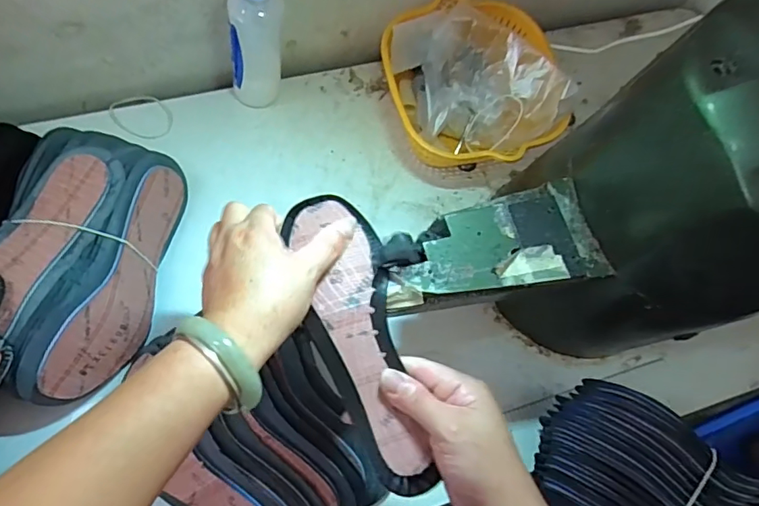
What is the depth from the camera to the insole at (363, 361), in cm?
37.4
